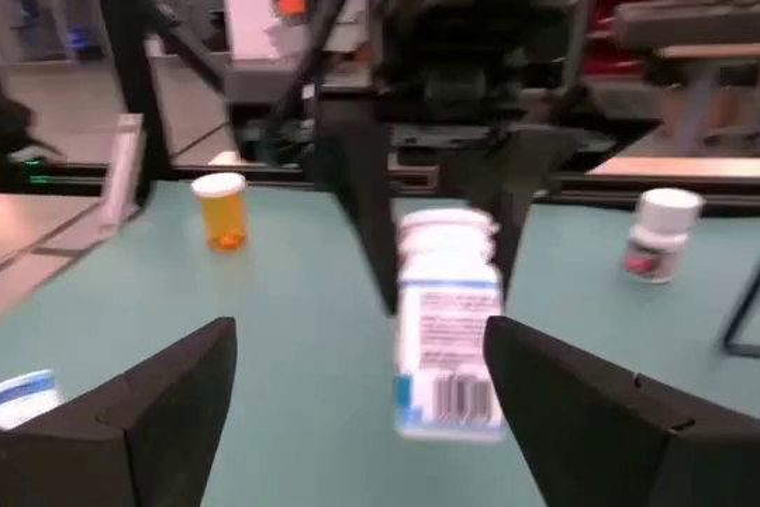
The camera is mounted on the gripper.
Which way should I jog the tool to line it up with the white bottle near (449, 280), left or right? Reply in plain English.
The lateral correction needed for the white bottle near (449, 280) is to the right.
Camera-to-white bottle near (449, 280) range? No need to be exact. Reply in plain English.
In this image, the depth of the white bottle near (449, 280) is roughly 165 mm.
